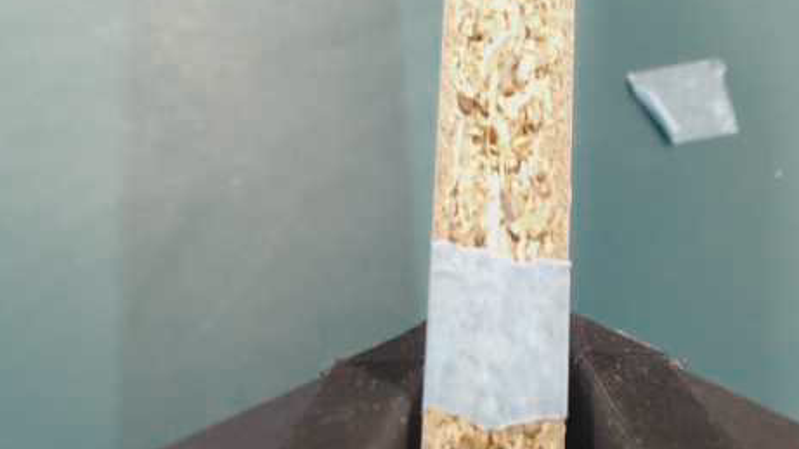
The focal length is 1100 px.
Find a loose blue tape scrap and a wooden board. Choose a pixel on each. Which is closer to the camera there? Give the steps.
Loose blue tape scrap: at (687, 99), depth ≈ 21.5 cm
Wooden board: at (498, 245), depth ≈ 11.7 cm
Comparison: 11.7 < 21.5
Closer: wooden board
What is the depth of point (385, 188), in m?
0.21
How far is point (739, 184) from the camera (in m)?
0.21
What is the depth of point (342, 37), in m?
0.23
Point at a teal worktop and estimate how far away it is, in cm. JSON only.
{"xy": [155, 123], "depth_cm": 21.9}
